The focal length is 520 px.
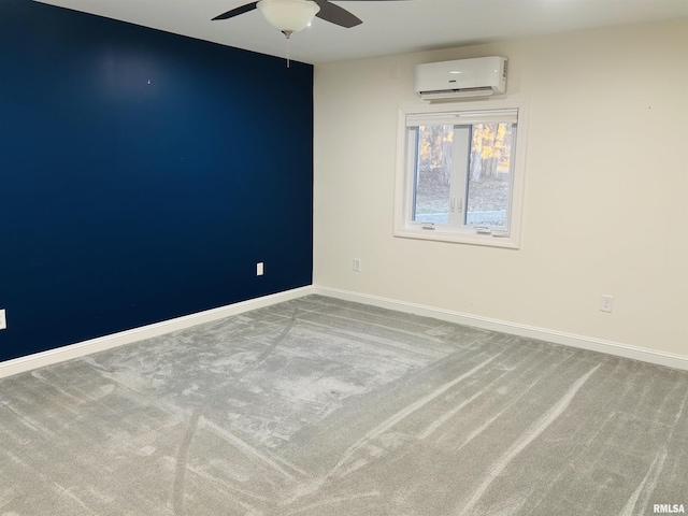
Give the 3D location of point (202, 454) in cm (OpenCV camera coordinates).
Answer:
(-64, 88, 234)

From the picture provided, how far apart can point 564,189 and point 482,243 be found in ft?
2.51

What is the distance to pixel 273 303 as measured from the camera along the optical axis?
4938 mm

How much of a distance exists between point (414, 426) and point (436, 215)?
238 cm

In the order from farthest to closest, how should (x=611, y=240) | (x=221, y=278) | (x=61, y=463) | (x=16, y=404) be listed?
1. (x=221, y=278)
2. (x=611, y=240)
3. (x=16, y=404)
4. (x=61, y=463)

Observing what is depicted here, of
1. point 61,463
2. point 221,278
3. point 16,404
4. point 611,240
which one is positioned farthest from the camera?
point 221,278

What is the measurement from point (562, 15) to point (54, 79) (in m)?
3.18

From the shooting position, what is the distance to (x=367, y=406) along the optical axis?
285 cm

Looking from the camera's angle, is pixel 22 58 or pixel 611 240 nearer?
pixel 22 58

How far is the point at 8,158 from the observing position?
3064 millimetres

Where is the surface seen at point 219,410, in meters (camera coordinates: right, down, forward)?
(-0.66, 0.81, 2.77)

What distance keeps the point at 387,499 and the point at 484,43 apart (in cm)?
335

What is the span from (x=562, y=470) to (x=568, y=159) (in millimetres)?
2333

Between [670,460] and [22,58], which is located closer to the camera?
[670,460]

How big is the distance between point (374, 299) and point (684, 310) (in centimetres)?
248

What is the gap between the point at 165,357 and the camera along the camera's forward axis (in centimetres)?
353

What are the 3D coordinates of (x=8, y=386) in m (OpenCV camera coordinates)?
(-1.96, 0.75, 3.02)

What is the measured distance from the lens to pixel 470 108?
414 centimetres

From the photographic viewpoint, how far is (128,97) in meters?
3.62

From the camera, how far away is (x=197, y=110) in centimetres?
406

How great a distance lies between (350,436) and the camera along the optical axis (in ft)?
8.28

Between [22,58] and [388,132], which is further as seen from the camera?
[388,132]

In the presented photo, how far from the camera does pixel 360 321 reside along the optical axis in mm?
4434
